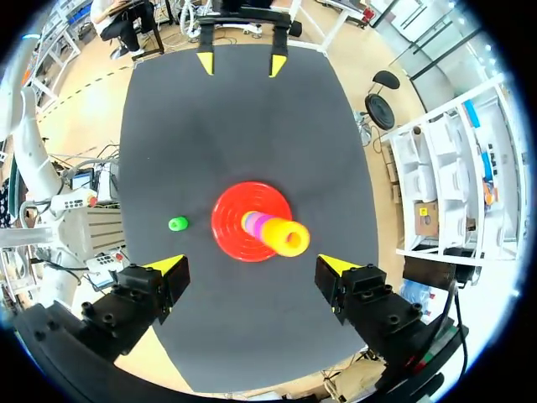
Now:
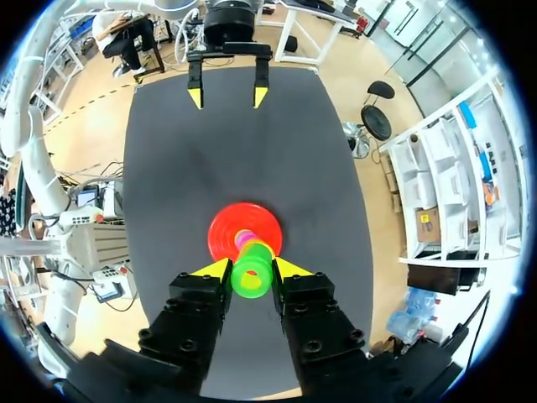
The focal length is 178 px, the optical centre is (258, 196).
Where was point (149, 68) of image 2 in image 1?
[148, 49]
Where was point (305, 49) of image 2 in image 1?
[310, 35]
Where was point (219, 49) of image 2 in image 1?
[234, 14]
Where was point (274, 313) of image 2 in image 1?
[280, 301]
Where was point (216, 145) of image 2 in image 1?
[222, 121]
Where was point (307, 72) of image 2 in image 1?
[317, 53]
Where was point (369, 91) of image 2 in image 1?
[374, 80]
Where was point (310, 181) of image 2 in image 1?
[319, 163]
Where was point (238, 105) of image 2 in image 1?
[246, 81]
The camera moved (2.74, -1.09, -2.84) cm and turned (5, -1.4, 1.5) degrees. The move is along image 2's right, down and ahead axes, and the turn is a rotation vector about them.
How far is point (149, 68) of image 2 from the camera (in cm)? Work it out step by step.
Match in image 1: (148, 49)
Lens distortion: too large to triangulate
Estimated depth: about 129.9 cm
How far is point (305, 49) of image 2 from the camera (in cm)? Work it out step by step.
Match in image 1: (310, 35)
Lens distortion: too large to triangulate
Estimated depth: about 152.9 cm
